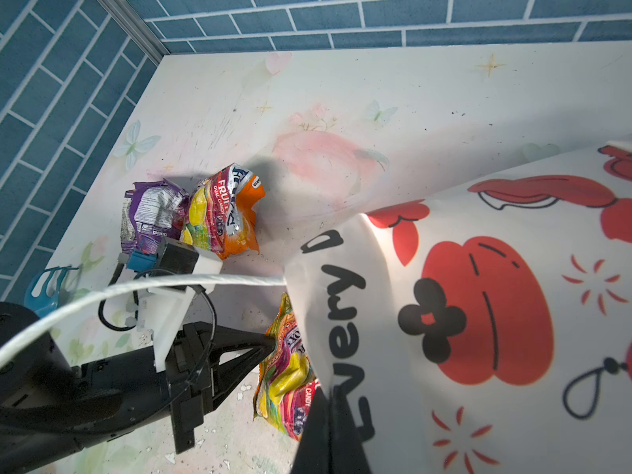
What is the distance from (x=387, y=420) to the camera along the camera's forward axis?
7.9 centimetres

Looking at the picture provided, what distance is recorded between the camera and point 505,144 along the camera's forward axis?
302 millimetres

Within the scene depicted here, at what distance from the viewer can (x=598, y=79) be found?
0.961 feet

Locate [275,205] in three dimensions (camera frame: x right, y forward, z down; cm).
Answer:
(-5.5, 38.1, -4.0)

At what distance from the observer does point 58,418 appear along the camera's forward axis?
162 millimetres

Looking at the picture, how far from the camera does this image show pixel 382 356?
9.0cm

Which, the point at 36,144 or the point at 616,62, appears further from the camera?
the point at 36,144

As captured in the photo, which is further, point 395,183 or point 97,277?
point 97,277

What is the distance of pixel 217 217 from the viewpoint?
0.36 metres

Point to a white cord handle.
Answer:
(144, 281)

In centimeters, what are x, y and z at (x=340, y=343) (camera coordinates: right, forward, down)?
(0.9, 9.1, 3.5)

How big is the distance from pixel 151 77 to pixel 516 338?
30.09 inches

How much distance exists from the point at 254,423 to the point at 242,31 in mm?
610

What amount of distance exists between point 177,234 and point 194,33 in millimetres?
444

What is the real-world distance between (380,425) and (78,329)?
0.53 meters

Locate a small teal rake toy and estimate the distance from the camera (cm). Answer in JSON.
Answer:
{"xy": [46, 283], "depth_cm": 45.4}

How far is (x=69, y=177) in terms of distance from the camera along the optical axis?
0.57 meters

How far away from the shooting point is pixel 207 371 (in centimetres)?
21.2

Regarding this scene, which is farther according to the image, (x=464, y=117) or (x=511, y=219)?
(x=464, y=117)
